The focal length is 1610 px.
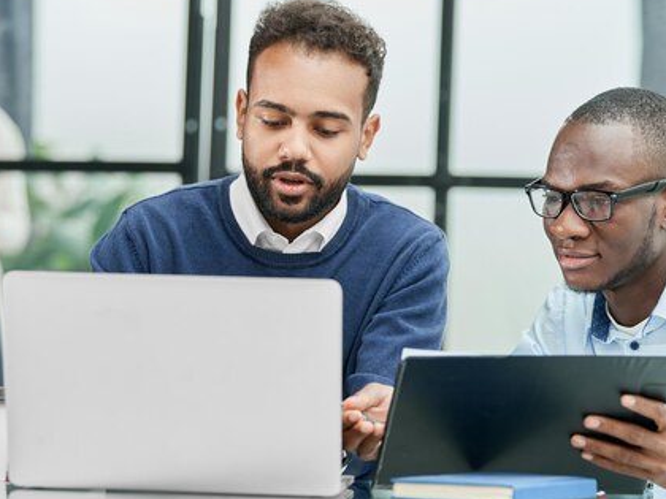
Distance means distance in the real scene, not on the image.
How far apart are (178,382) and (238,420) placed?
8 cm

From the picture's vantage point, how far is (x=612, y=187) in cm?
237

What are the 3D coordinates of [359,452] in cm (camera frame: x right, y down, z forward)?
(3, 26, 203)

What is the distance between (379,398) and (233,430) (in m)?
0.38

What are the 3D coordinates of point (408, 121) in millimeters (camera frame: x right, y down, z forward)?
(189, -322, 4030)

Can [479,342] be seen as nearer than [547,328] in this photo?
No

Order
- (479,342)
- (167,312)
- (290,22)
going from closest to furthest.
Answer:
1. (167,312)
2. (290,22)
3. (479,342)

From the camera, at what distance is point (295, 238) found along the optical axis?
8.12 feet

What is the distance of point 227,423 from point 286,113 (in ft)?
2.36

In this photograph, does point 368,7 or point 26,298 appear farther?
point 368,7

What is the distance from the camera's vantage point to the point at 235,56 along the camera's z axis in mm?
4107

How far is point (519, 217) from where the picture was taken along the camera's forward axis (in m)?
4.02

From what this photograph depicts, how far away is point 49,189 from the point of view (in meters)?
4.23

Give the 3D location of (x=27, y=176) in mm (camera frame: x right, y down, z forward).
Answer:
(-803, -192, 4246)

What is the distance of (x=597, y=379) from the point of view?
1.81 m

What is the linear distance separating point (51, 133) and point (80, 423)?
2521mm

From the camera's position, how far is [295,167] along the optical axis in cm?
239

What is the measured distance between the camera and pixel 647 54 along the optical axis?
3.94 meters

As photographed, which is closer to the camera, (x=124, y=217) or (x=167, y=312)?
(x=167, y=312)

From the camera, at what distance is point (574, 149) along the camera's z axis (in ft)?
7.84

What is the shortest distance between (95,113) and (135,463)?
2509 millimetres

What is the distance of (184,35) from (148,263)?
5.86 feet

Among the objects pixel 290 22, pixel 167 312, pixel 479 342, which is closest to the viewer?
pixel 167 312
